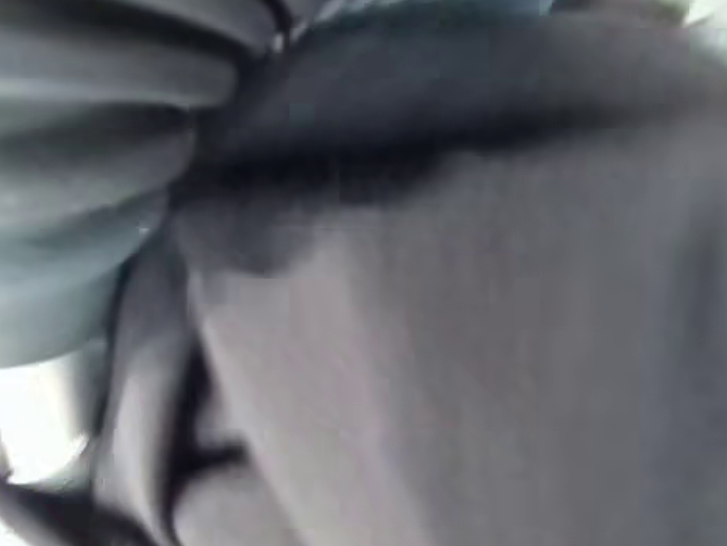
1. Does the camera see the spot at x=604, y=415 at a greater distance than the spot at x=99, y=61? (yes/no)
no
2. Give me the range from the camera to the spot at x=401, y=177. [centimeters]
approx. 6.1 cm
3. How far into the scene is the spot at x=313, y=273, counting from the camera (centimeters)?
approx. 5.0 cm
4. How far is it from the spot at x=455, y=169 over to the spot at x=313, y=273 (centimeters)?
approx. 1.8 cm
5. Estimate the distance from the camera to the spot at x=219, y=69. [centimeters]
approx. 6.6 cm
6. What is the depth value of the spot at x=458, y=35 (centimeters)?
approx. 6.6 cm
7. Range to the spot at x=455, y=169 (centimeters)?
approx. 5.3 cm
